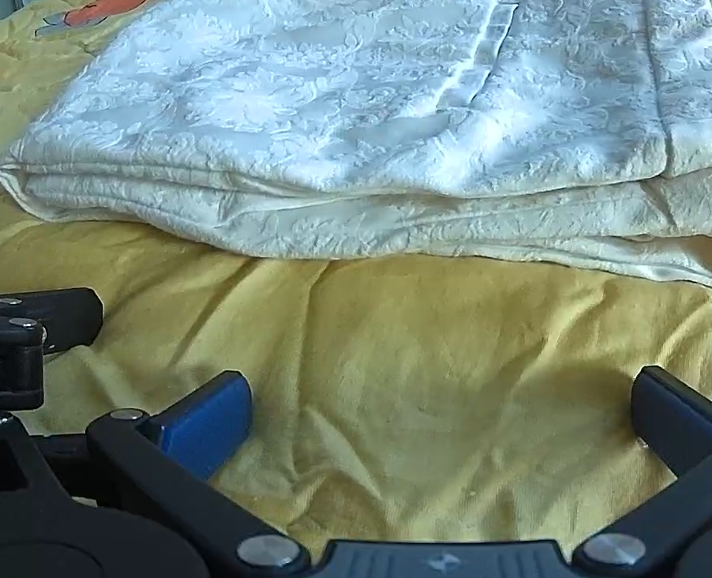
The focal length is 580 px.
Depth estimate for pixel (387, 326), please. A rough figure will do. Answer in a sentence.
The distance between the lens and pixel (387, 326) is 17 centimetres.
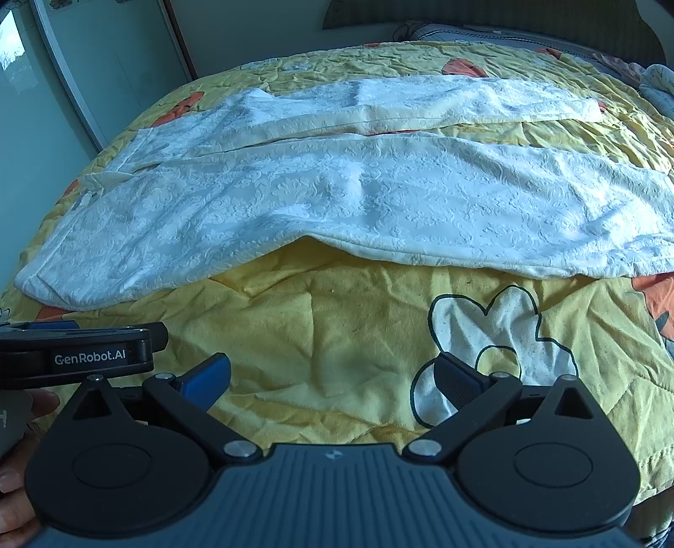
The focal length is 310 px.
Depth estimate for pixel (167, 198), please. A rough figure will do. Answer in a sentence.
The distance between the lens and pixel (167, 198) is 33 centimetres.
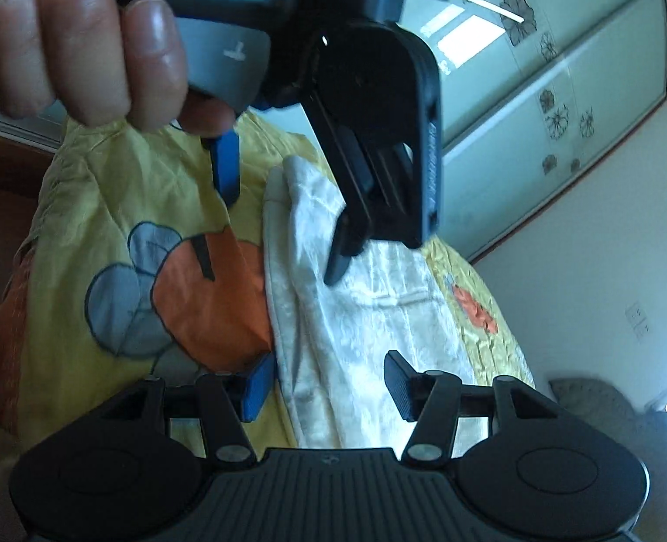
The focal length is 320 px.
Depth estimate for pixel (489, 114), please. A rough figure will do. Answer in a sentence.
The distance between the lens and pixel (489, 114) is 88 centimetres.
